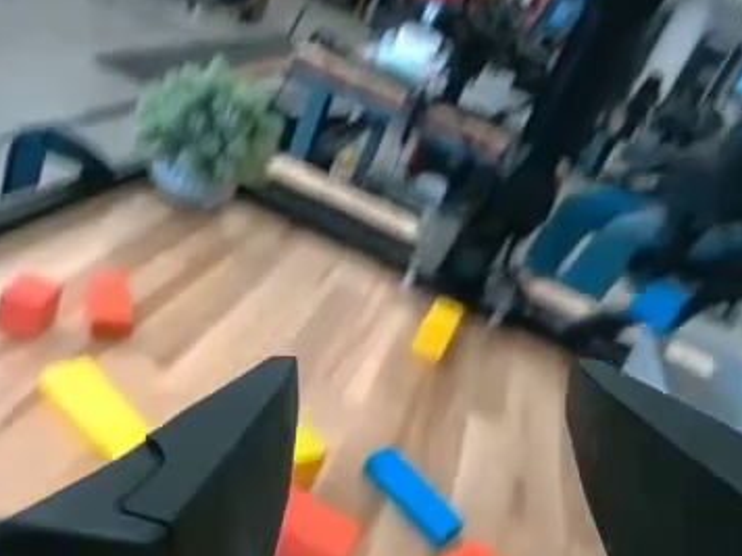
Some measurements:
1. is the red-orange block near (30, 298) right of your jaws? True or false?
false
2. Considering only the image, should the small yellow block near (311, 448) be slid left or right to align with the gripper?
right
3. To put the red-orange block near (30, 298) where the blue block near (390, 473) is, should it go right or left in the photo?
right
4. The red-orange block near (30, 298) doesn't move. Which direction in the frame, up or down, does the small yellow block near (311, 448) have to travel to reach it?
up
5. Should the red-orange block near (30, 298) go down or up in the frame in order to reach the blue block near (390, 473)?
down
